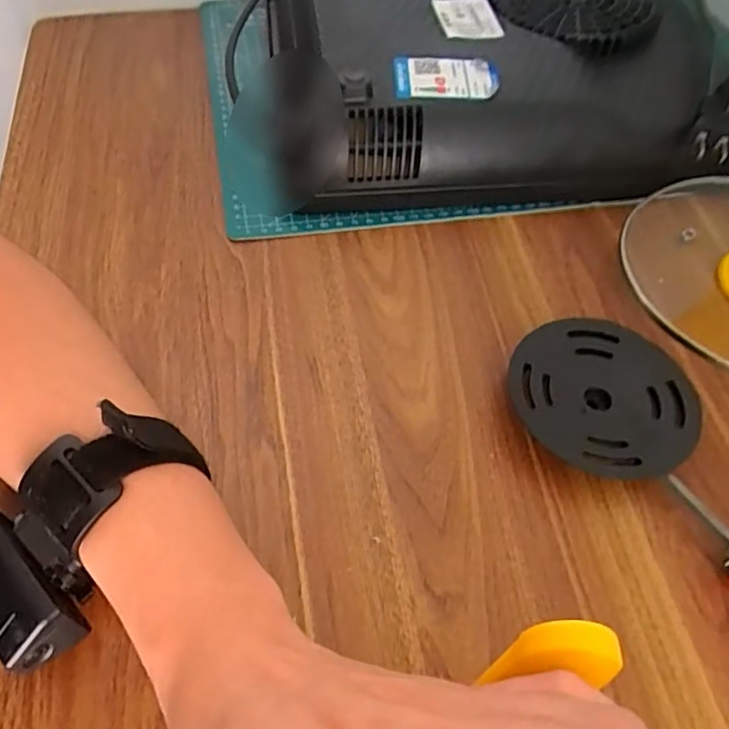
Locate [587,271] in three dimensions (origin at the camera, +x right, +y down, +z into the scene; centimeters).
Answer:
(13.7, -5.7, 40.1)

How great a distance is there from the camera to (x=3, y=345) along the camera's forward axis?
239mm

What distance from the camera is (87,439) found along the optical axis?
225 millimetres

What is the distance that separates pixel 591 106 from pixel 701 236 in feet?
0.356

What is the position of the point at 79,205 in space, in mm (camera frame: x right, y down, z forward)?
(-192, -106, 396)

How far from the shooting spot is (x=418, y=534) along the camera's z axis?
11.41 inches

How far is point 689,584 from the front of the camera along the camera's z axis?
0.291 m

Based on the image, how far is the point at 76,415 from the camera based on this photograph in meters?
0.228

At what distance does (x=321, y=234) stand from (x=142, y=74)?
0.802 feet

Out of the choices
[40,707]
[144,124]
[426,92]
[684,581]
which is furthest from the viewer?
[144,124]

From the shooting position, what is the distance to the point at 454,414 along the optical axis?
1.090 feet

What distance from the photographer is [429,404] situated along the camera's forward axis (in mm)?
335

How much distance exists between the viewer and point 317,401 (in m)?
0.327

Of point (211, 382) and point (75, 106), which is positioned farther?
point (75, 106)

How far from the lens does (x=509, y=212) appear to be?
0.426 meters

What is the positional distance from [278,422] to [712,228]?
30.9 centimetres

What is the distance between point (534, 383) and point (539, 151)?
6.97 inches

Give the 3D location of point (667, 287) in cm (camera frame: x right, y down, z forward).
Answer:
(18.6, -4.6, 40.6)

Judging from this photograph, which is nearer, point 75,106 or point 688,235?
point 688,235

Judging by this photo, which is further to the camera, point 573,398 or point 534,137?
point 534,137

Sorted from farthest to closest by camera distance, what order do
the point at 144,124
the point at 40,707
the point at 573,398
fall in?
the point at 144,124
the point at 573,398
the point at 40,707

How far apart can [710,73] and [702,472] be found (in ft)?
0.882

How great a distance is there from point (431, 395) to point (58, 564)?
0.667 feet
